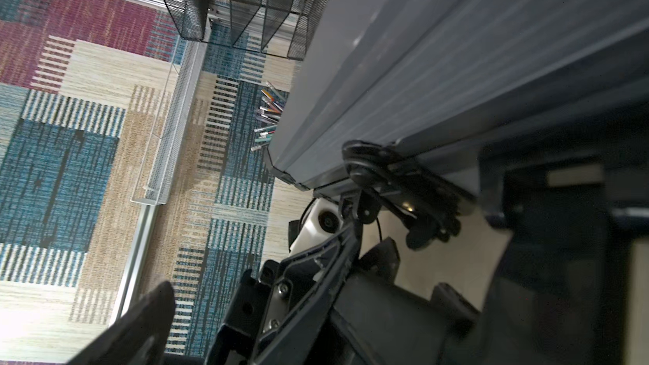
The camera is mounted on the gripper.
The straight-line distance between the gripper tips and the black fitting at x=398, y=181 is 2.4 inches.
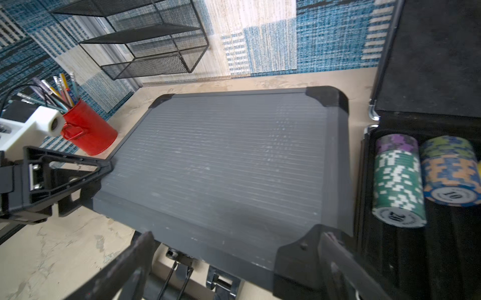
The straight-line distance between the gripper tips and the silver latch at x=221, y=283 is 4.6 inches.
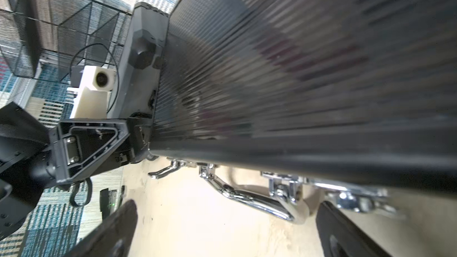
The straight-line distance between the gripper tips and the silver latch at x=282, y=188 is 1.5 inches.
